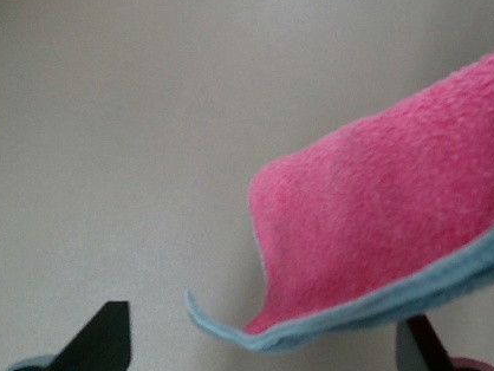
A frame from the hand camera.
I need to center on the towel at pixel (444, 195). Shift left or right? -> right
My camera shows the towel at pixel (444, 195); should I move up or down in this frame to point straight at it? -> up
